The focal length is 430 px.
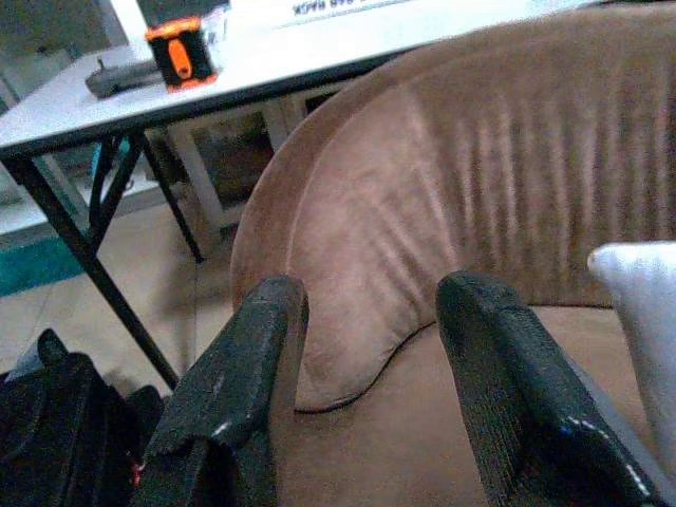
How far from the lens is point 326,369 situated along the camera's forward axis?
20.33 inches

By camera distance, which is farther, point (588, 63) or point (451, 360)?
point (588, 63)

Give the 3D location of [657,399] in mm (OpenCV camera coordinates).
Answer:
(220, 101, 296)

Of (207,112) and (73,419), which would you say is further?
(73,419)

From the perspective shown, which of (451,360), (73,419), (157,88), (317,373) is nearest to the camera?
(451,360)

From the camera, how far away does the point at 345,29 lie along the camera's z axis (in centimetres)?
80.5

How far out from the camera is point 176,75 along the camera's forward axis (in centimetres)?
66.5

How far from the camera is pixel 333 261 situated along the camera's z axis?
1.649 ft

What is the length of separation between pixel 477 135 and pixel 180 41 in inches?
17.90

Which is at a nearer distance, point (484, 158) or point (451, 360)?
point (451, 360)

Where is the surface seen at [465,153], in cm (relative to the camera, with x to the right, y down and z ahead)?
(16.5, -13.3, 56.8)

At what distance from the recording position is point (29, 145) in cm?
65.4

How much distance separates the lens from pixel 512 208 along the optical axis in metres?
0.578

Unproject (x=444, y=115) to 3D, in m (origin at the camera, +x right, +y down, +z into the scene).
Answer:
(0.137, -0.182, 0.565)

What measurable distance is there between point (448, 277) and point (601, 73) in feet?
1.912

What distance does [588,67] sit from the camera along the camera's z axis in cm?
53.7

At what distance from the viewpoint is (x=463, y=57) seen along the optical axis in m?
0.573

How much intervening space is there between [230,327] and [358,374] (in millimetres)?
502

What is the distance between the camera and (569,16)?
572 mm

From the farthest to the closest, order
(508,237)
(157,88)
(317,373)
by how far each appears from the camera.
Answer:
1. (157,88)
2. (508,237)
3. (317,373)

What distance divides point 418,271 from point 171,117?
440 millimetres

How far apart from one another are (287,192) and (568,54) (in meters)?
0.400

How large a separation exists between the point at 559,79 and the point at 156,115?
0.568m
